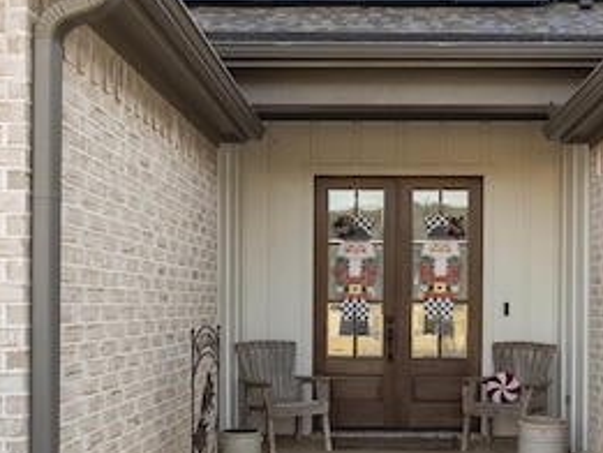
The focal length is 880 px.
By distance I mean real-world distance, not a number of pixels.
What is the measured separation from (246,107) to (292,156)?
1.93 m

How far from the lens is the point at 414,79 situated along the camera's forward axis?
245 inches

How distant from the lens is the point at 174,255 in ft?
17.4

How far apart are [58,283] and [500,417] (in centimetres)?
534

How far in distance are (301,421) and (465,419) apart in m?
1.49

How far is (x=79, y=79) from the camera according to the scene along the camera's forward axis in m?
3.57

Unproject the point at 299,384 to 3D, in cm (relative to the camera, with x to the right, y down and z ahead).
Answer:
(-1, 140, 774)

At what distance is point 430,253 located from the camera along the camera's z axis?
7804 millimetres

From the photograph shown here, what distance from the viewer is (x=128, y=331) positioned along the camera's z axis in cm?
432

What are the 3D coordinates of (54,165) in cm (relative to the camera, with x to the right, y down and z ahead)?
(-85, -21, 317)

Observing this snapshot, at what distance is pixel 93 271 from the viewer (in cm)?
376

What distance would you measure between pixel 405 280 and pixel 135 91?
399 centimetres

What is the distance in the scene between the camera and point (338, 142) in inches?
310

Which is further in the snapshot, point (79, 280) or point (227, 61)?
point (227, 61)

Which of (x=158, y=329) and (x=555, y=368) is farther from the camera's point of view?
(x=555, y=368)

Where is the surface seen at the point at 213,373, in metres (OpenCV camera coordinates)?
(-0.59, 1.01, 6.10)

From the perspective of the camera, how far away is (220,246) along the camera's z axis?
23.6 ft

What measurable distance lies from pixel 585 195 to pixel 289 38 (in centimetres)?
268

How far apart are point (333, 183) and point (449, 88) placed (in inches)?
77.9

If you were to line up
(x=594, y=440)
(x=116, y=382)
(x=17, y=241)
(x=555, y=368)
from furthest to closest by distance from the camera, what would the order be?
1. (x=555, y=368)
2. (x=594, y=440)
3. (x=116, y=382)
4. (x=17, y=241)

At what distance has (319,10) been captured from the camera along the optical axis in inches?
276

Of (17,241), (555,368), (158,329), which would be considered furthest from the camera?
(555,368)
